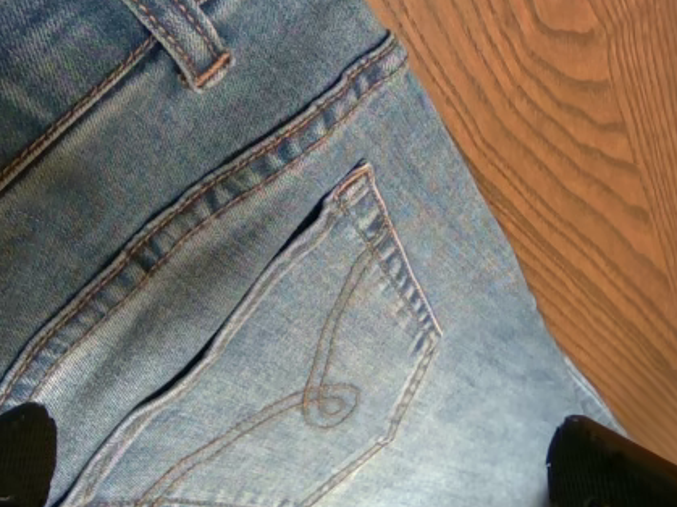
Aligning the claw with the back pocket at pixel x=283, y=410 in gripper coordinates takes 0.01 metres to the left and 0.08 metres down.
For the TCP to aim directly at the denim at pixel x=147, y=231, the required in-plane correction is 0.05 metres to the left and 0.01 metres up.
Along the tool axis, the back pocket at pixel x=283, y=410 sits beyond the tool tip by 0.10 metres.
